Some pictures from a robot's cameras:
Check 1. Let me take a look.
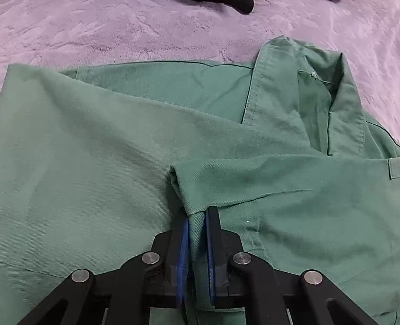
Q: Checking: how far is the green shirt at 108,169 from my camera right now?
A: 4.8 inches
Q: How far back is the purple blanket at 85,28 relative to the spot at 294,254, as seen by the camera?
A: 0.9 inches
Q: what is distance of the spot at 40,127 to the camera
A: 4.2 inches
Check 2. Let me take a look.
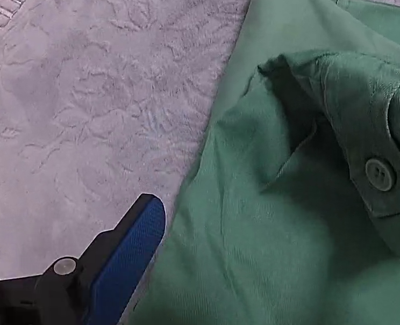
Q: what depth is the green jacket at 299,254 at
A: 6.5 inches
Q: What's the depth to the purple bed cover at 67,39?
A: 8.1 inches
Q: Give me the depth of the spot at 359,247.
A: 6.3 inches
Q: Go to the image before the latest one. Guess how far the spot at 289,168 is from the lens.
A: 6.1 inches
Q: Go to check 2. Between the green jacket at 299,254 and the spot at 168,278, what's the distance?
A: 2.7 inches
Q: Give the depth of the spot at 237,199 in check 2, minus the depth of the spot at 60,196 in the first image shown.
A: 2.5 inches
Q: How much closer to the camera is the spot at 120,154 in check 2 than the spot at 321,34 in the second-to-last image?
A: 4.1 inches
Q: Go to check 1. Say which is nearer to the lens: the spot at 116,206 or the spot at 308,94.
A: The spot at 116,206
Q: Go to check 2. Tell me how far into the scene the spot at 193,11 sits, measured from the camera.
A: 7.8 inches
